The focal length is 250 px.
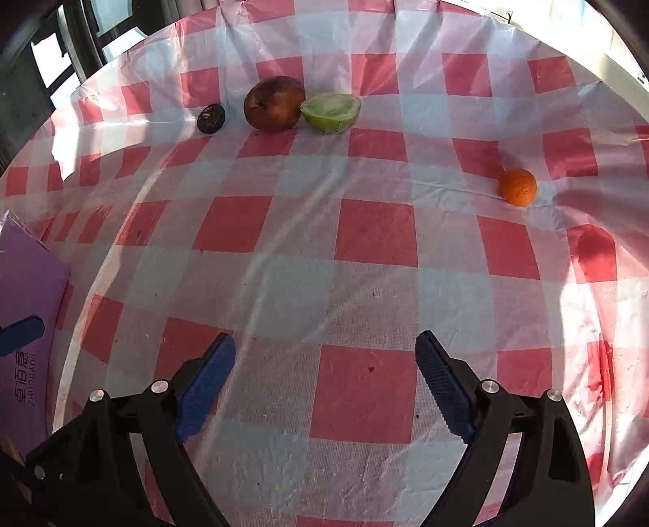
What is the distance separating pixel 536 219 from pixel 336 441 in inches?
9.86

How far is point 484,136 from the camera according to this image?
207 millimetres

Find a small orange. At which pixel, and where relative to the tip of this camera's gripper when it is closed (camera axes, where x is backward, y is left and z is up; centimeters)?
(517, 187), offset (-3.3, -16.7, 10.8)

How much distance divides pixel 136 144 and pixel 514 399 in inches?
18.48

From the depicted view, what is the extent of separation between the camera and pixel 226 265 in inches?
6.67

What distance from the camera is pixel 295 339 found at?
14.3 centimetres

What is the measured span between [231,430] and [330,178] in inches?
7.93

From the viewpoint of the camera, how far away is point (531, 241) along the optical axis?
16.4 centimetres

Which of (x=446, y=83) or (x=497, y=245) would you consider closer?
(x=497, y=245)

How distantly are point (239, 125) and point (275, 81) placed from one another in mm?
87

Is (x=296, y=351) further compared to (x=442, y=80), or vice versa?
(x=442, y=80)

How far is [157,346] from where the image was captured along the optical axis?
14.3 centimetres

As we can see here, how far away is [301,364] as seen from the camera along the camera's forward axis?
13.6cm

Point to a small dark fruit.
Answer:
(211, 118)

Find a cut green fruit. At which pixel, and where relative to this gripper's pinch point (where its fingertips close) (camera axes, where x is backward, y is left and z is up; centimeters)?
(332, 112), offset (-7.7, -0.5, 18.7)

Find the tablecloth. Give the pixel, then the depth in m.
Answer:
[365,284], 0.157 m

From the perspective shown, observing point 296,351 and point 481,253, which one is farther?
point 481,253

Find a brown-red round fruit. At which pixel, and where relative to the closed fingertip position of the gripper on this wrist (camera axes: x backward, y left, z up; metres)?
(274, 103), offset (-0.071, 0.051, 0.196)

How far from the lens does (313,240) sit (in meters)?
0.174

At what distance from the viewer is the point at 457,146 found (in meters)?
0.220

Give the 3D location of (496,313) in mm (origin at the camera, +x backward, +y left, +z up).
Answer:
(-140, -116, -30)

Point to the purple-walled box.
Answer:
(29, 308)

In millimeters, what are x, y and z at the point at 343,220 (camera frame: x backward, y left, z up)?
(-181, -13, 36)
